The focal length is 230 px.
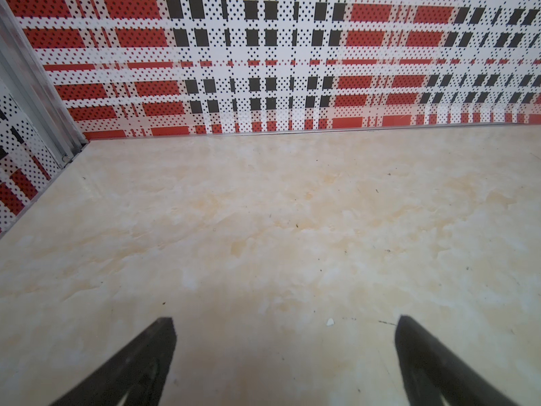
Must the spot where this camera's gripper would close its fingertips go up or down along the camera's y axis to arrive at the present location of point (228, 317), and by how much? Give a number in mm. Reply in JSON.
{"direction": "down", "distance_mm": 41}

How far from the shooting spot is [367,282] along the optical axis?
0.707 feet

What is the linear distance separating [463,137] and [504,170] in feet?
0.333

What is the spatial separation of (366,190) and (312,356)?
8.30 inches

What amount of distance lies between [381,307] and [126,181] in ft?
1.134

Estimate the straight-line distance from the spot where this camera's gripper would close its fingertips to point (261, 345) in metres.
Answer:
0.103

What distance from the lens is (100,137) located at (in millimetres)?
453

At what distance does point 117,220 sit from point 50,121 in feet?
0.821

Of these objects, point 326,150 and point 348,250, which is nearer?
point 348,250

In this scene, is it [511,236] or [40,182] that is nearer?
[511,236]

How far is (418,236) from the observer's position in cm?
25.2

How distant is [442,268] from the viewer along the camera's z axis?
0.223 metres

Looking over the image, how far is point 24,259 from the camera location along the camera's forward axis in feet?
0.798

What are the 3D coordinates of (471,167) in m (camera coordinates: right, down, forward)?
(0.320, -0.052, 0.344)

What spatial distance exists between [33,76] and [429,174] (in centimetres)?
61.2

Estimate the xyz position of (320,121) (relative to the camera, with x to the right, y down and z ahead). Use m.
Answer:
(0.108, -0.163, 0.485)

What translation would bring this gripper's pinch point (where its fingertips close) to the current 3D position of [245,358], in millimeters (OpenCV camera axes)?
(-23, 60, 81)

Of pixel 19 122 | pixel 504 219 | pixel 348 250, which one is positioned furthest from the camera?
pixel 19 122

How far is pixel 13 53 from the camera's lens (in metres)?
0.335

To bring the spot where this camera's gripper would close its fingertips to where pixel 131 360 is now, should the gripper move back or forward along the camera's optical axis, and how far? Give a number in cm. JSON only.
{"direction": "back", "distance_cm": 1.8}

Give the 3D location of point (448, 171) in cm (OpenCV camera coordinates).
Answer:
(27.9, -4.7, 34.0)

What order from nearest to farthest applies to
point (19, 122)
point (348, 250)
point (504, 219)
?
point (348, 250) → point (504, 219) → point (19, 122)

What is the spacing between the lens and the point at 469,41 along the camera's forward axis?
40.6 cm

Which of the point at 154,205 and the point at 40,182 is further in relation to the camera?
the point at 40,182

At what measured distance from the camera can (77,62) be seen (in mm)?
374

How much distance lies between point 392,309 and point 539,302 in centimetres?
14.0

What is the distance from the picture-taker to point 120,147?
393mm
